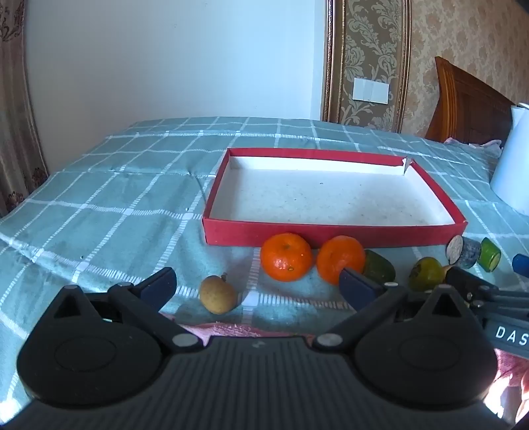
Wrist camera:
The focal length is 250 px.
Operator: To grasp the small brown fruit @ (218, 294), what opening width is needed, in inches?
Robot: Approximately 1.2 inches.
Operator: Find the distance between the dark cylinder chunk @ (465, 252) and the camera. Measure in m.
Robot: Roughly 0.188 meters.
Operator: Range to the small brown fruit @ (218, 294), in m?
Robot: About 0.169 meters.
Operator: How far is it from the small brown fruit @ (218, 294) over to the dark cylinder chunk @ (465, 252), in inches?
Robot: Roughly 9.8 inches.
